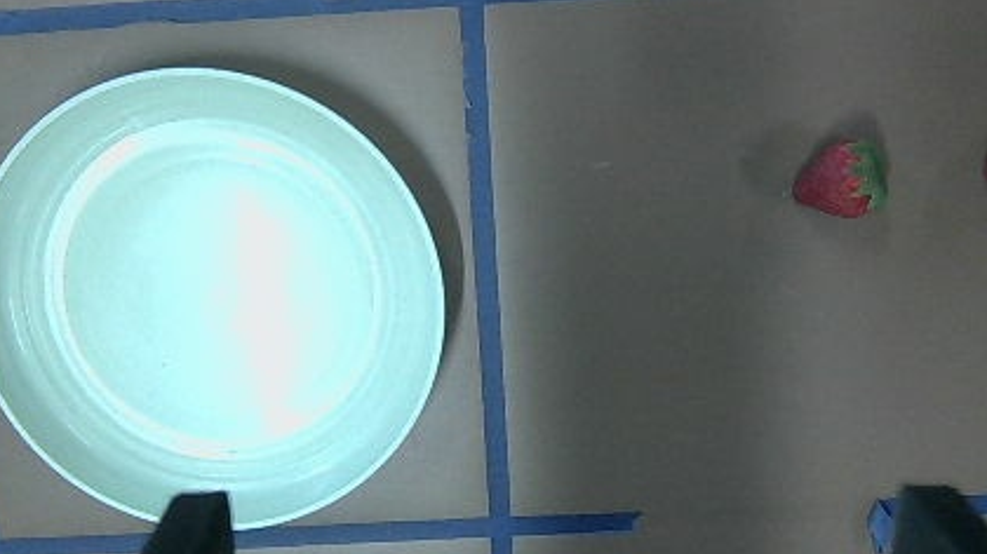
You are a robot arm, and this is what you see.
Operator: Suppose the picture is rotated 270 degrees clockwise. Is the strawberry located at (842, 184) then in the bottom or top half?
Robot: top
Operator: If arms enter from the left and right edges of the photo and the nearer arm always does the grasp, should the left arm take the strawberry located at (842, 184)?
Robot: no
